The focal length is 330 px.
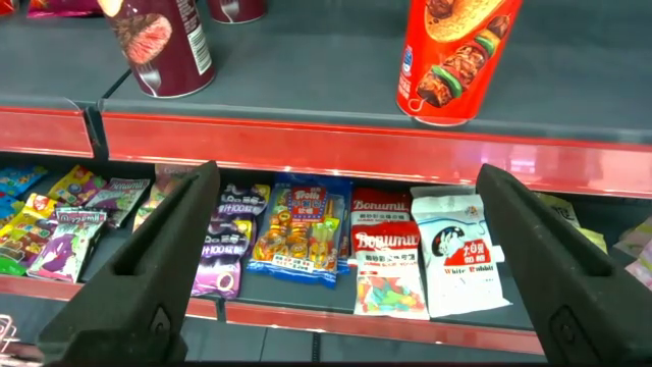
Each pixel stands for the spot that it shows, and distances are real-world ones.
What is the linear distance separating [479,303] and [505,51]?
0.41 m

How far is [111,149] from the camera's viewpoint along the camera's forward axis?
284 mm

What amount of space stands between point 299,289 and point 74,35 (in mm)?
463

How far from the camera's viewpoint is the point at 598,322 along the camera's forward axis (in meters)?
0.07

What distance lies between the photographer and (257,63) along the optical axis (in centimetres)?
31.3

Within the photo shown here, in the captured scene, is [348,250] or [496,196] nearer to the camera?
[496,196]

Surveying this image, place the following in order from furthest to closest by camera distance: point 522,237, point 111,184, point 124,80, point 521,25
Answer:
point 111,184 → point 521,25 → point 124,80 → point 522,237

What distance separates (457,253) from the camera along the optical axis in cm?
58.1

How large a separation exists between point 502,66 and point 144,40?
302mm

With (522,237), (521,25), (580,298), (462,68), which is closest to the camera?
(580,298)

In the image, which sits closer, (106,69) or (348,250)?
(106,69)

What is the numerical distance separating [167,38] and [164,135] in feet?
0.24

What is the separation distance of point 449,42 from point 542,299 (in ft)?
0.54

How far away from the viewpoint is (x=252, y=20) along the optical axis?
1.240ft

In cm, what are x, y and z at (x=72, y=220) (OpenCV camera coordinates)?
(-50.2, 6.0, 66.9)

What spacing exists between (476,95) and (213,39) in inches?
10.50

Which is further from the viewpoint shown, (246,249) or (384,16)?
(246,249)

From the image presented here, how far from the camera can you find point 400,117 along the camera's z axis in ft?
0.83

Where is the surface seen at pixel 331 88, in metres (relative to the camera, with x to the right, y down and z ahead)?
(0.005, -0.086, 0.282)

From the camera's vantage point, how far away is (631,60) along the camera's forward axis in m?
0.31

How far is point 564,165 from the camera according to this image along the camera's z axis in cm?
24.3

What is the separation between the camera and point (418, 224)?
0.61 meters

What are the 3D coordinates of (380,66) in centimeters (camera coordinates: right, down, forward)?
(5.0, -11.2, 30.6)
